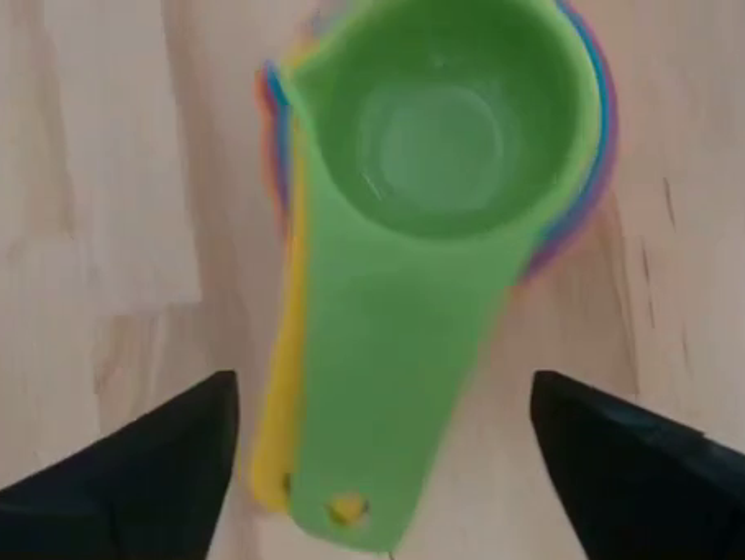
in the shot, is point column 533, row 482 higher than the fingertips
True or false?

False.

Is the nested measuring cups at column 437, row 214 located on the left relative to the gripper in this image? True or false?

False.

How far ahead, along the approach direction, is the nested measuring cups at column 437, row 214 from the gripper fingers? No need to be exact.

Something like 3cm.

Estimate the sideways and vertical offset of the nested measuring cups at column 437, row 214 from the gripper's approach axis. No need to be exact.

Move 1cm to the right and 3cm up.

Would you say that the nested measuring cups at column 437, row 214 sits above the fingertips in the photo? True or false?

True.

